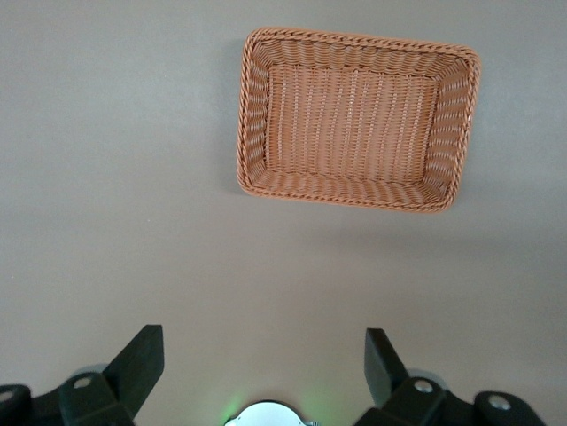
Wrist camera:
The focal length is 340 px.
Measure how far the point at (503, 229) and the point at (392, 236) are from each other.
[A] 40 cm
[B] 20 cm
B
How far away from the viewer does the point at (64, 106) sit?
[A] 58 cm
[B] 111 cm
A
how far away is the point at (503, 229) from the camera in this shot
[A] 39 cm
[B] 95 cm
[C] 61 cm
C
